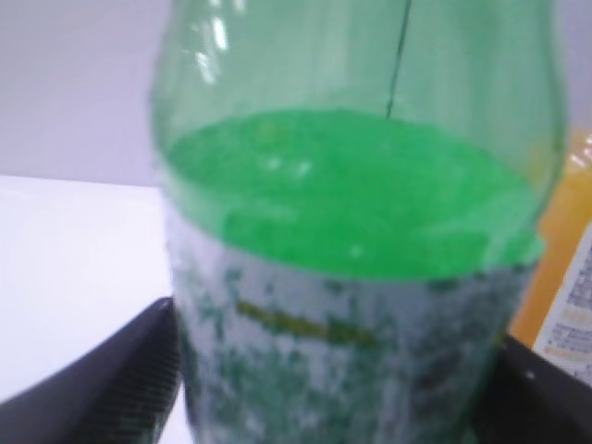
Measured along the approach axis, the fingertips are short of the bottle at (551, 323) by 2.8 cm.
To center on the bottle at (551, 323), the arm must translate right.
